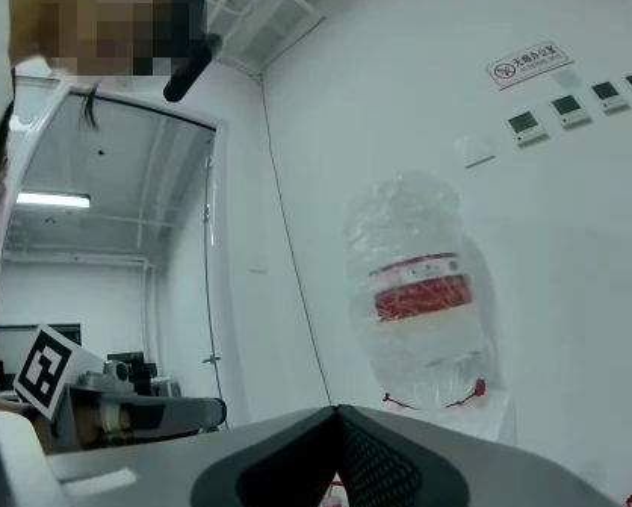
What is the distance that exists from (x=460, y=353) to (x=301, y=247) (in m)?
0.76

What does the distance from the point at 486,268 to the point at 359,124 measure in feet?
2.31

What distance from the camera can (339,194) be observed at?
0.87 meters

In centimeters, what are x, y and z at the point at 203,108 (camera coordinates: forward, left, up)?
(130.9, 71.2, 92.7)

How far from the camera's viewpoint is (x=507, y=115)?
467 mm

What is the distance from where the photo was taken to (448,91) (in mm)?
602

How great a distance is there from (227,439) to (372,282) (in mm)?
381

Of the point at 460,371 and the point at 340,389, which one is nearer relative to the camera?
the point at 460,371

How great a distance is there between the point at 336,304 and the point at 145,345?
4.13 metres

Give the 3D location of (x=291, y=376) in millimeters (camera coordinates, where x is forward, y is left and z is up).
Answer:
(941, 124, -549)

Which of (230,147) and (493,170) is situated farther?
(230,147)

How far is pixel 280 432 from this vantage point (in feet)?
0.24

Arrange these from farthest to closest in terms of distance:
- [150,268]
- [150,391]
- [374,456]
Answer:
[150,268] > [150,391] > [374,456]

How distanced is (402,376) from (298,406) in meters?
0.72

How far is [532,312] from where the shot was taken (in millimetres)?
373

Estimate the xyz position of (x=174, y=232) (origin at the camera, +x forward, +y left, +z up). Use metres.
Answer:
(3.335, 2.175, 0.379)

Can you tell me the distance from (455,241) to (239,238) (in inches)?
38.70

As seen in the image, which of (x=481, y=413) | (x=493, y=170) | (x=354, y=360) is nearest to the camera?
(x=481, y=413)

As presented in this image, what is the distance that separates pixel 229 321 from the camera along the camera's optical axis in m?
0.94

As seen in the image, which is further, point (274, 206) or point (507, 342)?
point (274, 206)

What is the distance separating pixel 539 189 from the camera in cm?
40.2

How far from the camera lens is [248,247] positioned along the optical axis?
3.749 feet

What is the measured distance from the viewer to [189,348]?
2.26 metres
